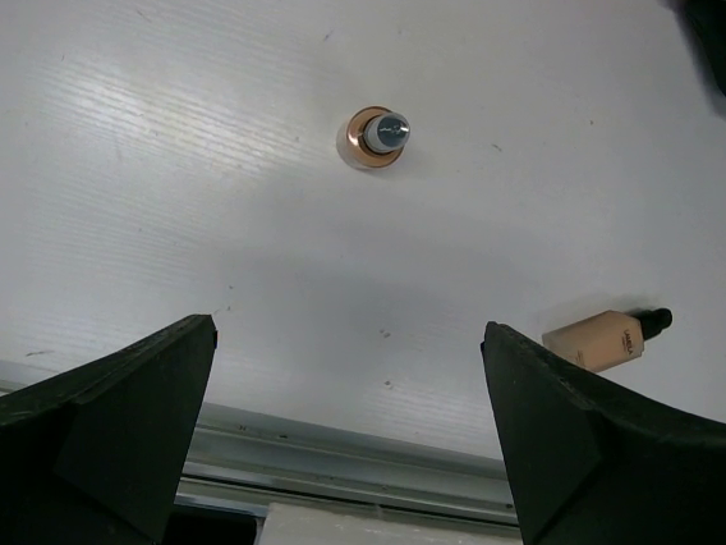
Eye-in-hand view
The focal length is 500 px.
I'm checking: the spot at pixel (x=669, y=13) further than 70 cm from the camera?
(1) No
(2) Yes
1

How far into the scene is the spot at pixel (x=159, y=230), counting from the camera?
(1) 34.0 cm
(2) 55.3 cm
1

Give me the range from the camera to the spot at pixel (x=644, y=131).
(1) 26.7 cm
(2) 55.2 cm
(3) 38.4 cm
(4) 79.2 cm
3

